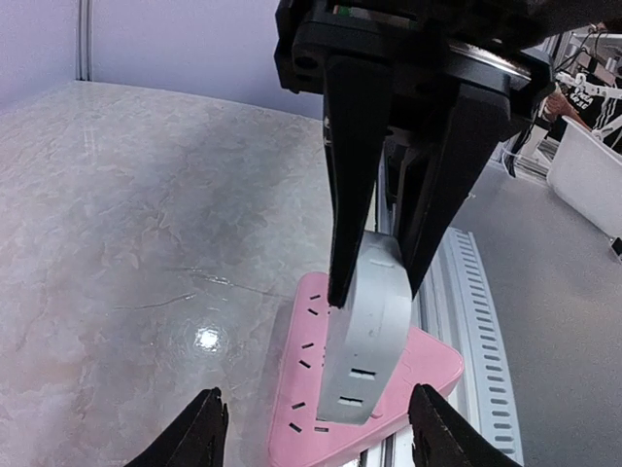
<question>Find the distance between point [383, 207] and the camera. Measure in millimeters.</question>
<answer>About 421 mm from the camera.</answer>
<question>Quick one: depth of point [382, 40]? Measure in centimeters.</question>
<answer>Estimated at 9.0 cm.</answer>
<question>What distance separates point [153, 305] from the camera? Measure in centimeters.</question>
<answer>It's roughly 24.0 cm from the lens.</answer>
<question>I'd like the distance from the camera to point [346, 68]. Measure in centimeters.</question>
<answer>It's roughly 9.1 cm from the lens.</answer>
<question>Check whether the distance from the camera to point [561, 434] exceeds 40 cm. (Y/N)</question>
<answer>N.</answer>
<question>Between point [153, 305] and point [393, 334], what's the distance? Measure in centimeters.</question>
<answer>roughly 21.2 cm</answer>
